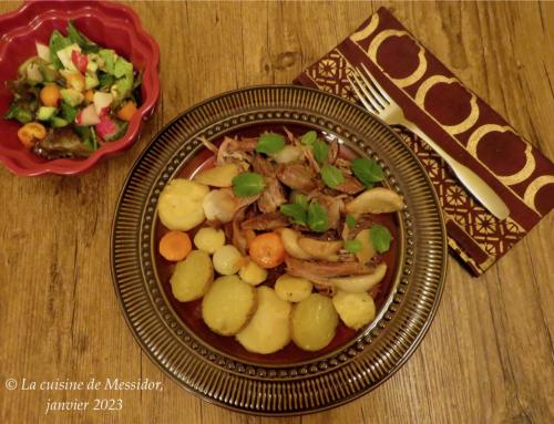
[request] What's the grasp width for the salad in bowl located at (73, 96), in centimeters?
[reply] About 11.2 centimeters
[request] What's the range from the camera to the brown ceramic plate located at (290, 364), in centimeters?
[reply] About 53.0 centimeters
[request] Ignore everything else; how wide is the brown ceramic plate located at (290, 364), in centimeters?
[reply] About 26.6 centimeters
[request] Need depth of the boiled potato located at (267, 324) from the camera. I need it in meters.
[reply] About 0.528 meters
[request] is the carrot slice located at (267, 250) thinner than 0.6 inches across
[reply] Nope
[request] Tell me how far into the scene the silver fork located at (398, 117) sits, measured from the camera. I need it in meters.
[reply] About 0.591 meters
